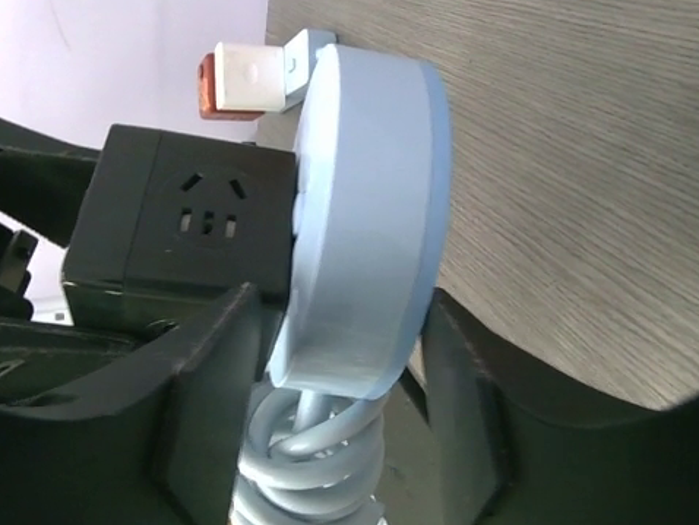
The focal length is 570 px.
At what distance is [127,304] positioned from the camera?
0.15 m

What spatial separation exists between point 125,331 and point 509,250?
0.18 metres

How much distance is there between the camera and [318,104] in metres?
0.15

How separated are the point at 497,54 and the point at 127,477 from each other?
26.2 centimetres

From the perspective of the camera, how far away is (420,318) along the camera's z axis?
131 millimetres

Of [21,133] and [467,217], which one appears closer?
[21,133]

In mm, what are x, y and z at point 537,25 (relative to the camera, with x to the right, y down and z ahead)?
(83, -105, 247)

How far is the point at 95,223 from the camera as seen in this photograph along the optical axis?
0.16 m

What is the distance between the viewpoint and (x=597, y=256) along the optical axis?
0.23 metres

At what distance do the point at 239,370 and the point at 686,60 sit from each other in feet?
0.57

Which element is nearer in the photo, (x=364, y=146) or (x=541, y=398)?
(x=541, y=398)

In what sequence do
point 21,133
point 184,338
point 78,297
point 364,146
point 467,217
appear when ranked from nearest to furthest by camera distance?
point 184,338, point 364,146, point 78,297, point 21,133, point 467,217

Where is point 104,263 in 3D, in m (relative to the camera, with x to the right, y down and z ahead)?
(-0.064, 0.000, 0.150)

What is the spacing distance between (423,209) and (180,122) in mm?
643

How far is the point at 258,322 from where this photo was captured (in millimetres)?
146

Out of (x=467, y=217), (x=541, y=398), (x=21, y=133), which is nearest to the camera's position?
(x=541, y=398)

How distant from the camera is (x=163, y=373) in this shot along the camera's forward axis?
0.283ft

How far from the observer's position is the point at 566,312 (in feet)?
0.81

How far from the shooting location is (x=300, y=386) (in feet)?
0.49

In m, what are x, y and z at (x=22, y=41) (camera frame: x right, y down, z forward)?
(-0.352, -0.238, 0.597)

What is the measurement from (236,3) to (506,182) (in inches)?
19.78

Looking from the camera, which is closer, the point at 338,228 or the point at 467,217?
the point at 338,228

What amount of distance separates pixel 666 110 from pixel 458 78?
0.429 feet
